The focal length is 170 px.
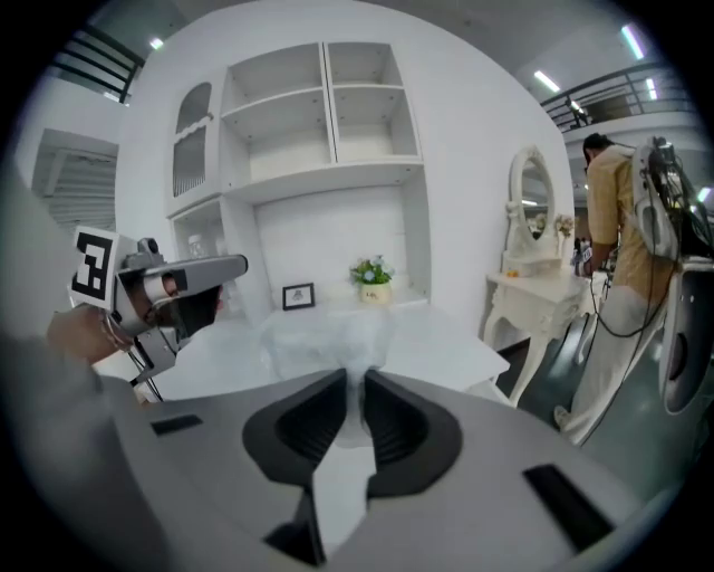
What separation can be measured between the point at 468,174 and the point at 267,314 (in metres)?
1.224

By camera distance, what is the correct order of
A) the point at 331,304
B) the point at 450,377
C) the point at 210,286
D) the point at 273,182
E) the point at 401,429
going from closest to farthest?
1. the point at 401,429
2. the point at 210,286
3. the point at 450,377
4. the point at 273,182
5. the point at 331,304

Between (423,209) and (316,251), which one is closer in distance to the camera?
(423,209)

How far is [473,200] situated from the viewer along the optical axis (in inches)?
29.66

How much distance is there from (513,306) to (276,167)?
1.389 m

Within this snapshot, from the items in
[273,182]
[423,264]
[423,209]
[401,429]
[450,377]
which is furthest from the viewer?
[423,264]

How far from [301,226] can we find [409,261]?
1.718 feet

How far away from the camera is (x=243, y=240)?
56.6cm

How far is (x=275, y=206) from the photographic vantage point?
67.0cm

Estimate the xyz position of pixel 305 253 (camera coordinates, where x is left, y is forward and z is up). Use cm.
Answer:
(25.1, 74.7, 15.4)

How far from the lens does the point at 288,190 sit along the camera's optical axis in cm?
57.9

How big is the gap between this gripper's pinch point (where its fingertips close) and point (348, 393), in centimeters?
1.9

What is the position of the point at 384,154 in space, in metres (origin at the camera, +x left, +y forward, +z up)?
(-0.113, 0.649, 0.601)

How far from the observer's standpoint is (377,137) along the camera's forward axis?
621mm

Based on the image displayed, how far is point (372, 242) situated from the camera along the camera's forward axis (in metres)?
0.771

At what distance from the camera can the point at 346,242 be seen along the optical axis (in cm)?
75.7

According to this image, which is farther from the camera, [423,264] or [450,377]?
[423,264]

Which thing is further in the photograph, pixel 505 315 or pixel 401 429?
pixel 505 315

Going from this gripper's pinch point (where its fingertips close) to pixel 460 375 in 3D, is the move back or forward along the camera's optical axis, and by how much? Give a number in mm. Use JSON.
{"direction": "forward", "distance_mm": 187}

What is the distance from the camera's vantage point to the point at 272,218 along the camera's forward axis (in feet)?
2.242

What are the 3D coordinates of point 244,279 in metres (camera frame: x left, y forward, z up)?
(0.429, 0.558, 0.025)

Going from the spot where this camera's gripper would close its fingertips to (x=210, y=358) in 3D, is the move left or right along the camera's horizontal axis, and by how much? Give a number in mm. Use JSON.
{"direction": "left", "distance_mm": 469}

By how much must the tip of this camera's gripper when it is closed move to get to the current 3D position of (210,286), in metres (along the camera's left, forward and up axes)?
(0.145, 0.032, 0.053)

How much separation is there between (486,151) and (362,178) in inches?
32.47

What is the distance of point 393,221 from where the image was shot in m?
0.754

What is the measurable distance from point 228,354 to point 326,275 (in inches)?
20.27

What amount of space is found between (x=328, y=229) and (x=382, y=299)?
15.49 inches
